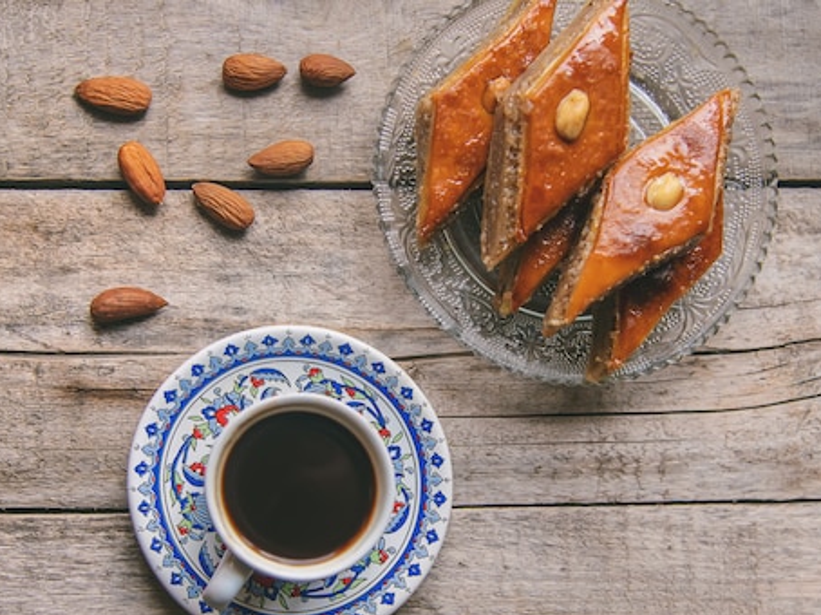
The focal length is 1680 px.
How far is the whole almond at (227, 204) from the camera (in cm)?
58.5
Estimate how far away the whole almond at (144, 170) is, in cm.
58.5
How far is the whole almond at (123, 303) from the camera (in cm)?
58.3
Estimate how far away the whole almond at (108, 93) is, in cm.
58.3
